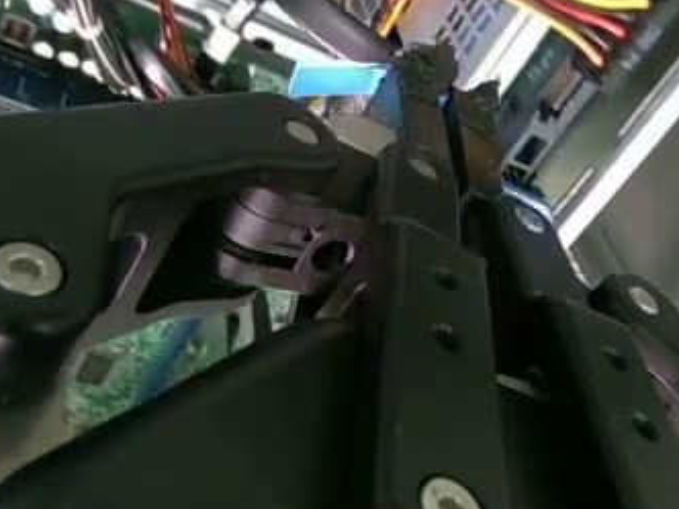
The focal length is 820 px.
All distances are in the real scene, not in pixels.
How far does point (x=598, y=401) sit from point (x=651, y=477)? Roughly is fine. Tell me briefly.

Estimated: 0.01 meters.

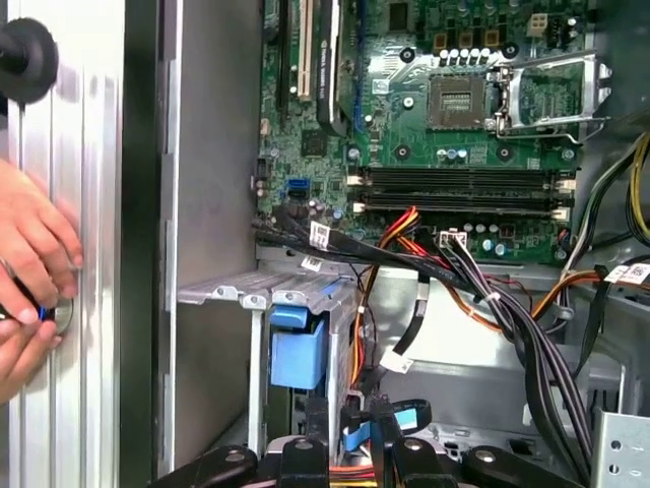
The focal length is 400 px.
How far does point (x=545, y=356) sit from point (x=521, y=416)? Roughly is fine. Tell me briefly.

Estimated: 0.12 meters.

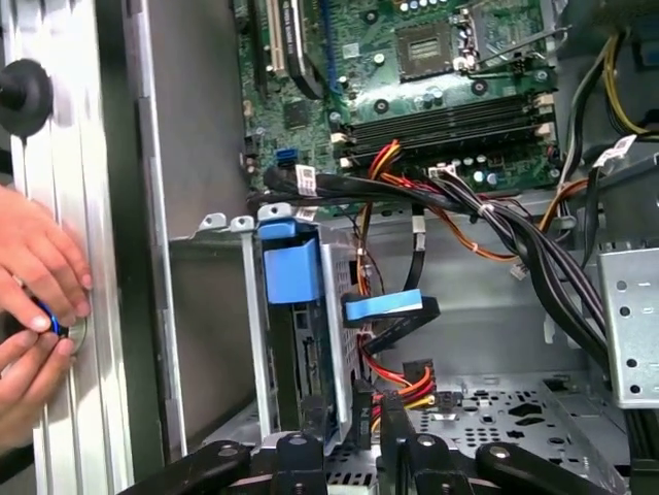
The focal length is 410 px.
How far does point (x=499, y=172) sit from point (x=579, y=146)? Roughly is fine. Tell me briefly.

Estimated: 0.05 meters.

